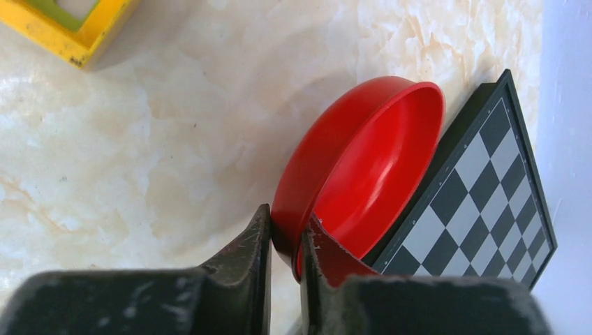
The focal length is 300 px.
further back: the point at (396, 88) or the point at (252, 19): the point at (252, 19)
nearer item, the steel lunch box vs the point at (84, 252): not visible
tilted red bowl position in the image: (363, 160)
